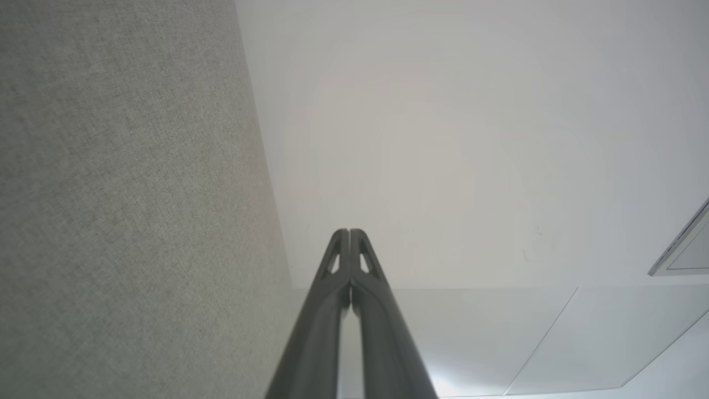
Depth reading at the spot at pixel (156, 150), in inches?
About 6.9in
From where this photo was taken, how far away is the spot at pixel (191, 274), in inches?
About 8.2in
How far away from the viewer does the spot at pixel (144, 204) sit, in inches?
About 6.4in
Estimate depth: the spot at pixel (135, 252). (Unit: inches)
About 6.2in
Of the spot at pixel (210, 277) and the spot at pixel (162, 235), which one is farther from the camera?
The spot at pixel (210, 277)
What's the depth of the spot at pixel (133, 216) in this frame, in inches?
About 6.1in
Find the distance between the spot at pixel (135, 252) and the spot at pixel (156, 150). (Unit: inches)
About 2.6in
